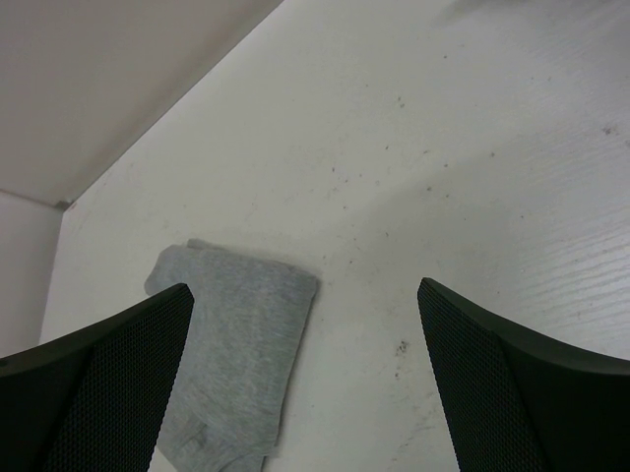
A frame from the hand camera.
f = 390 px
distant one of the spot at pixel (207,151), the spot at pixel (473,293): spot at pixel (207,151)
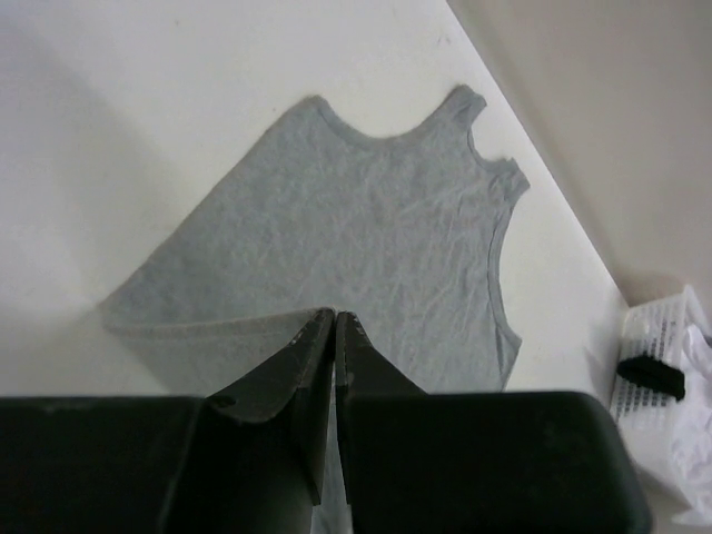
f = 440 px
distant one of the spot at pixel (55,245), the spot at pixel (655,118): spot at pixel (655,118)
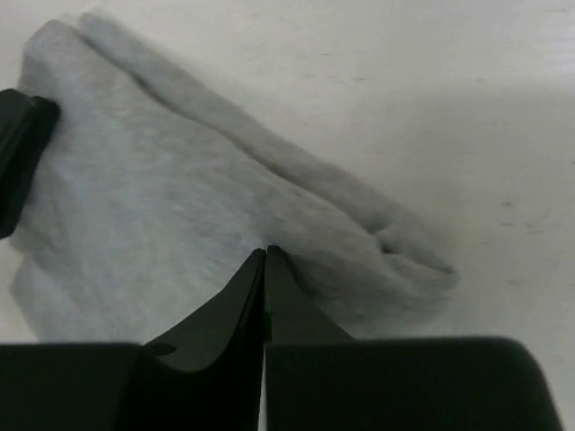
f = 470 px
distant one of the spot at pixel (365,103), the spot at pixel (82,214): spot at pixel (82,214)
